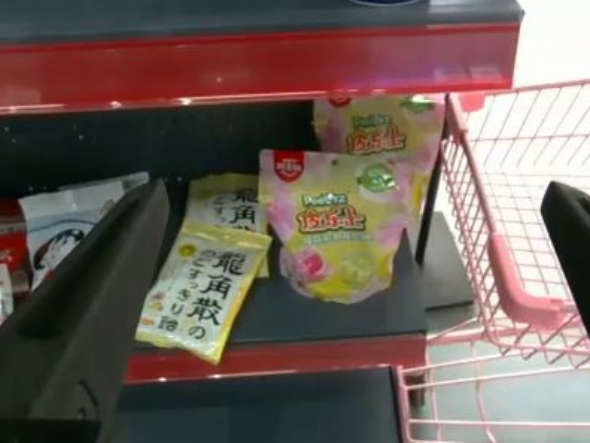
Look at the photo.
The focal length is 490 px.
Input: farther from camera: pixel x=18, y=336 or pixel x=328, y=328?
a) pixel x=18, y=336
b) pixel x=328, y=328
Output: b
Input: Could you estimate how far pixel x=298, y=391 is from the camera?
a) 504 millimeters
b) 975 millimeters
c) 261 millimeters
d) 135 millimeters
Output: b
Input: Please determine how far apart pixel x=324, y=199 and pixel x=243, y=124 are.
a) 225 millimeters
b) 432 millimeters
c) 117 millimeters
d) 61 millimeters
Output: a
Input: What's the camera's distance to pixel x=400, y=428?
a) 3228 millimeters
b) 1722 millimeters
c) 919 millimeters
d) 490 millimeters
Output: c
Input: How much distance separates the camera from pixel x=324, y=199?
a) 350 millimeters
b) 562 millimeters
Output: b
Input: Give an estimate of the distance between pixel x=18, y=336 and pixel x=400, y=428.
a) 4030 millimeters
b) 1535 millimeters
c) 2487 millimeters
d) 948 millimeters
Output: d
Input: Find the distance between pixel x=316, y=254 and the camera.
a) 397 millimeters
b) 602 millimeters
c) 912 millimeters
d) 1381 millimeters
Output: b
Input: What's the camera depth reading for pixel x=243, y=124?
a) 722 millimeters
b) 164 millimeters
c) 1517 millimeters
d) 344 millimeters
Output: a
